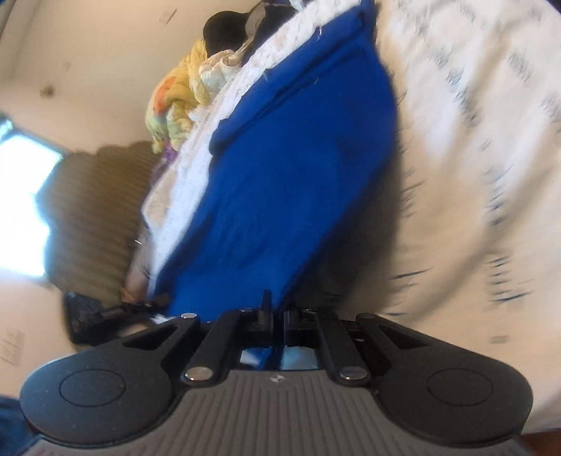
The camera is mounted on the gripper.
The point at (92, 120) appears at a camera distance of 189.4 centimeters.
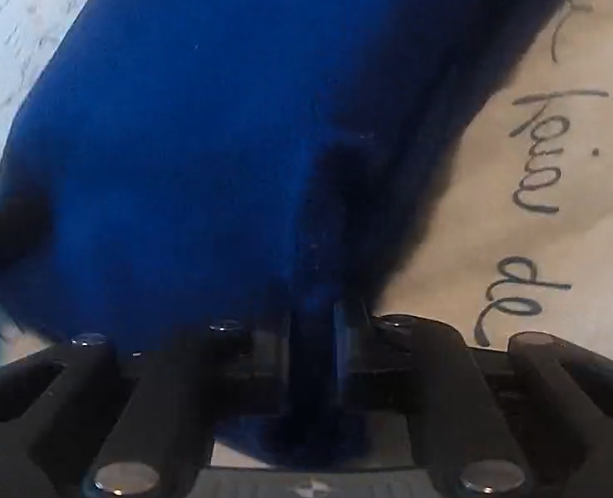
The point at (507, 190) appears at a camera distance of 16.3 centimeters.
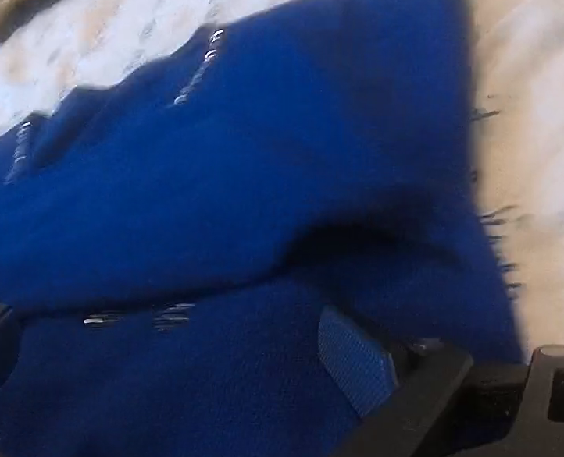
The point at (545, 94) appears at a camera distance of 18.3 centimeters.
